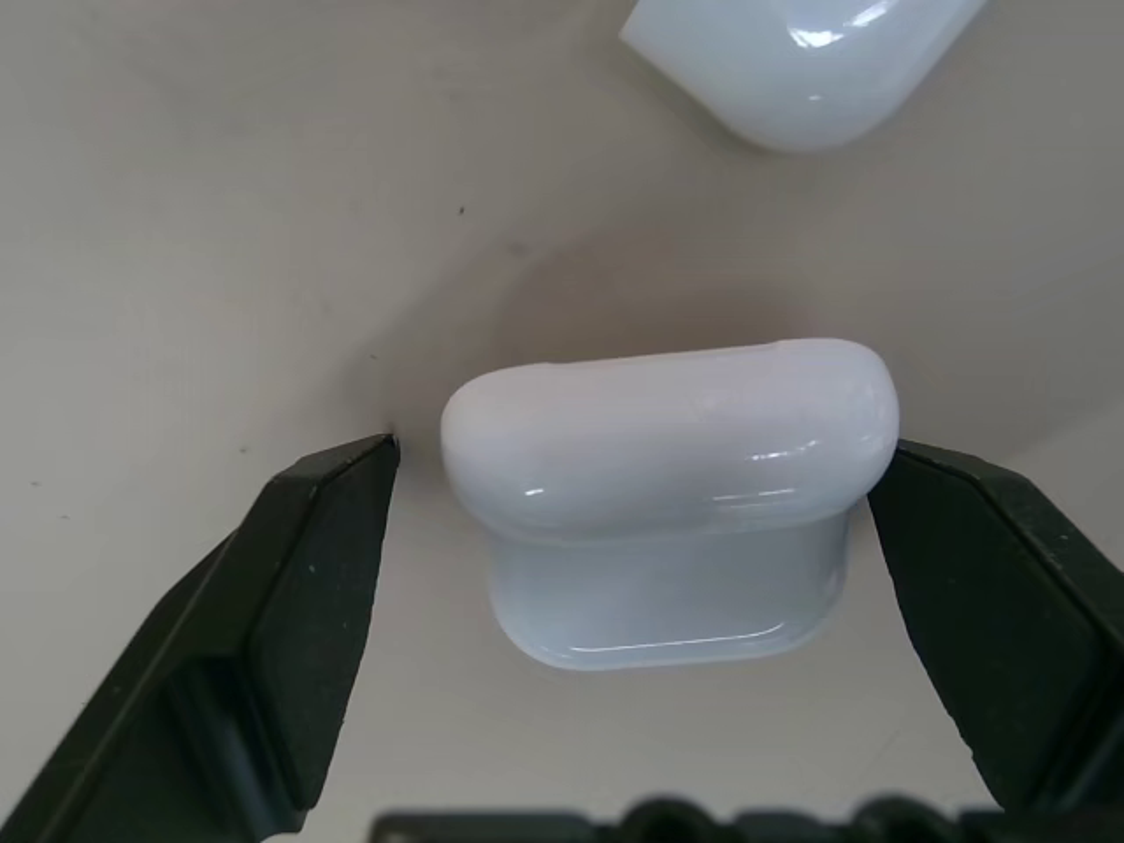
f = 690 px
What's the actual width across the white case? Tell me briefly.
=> Looks like 4.4 cm.
